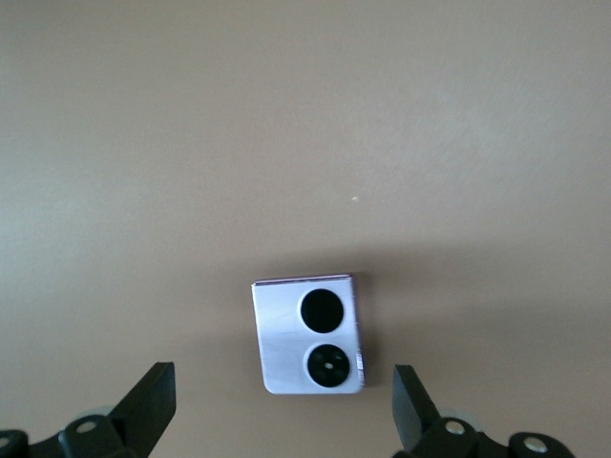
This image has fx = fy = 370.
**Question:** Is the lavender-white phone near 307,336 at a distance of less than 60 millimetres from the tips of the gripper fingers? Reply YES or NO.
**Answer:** NO

